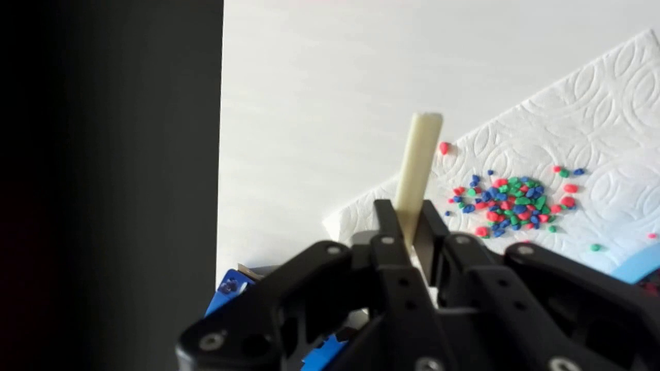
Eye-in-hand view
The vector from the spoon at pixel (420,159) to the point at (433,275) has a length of 4.3cm.
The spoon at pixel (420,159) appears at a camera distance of 14.4cm.
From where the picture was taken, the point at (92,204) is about 68.2cm away.
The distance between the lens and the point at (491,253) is 12.8cm.
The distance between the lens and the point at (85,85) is 61.3cm.
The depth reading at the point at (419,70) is 29.4cm.
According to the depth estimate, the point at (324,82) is 31.5cm from the camera.
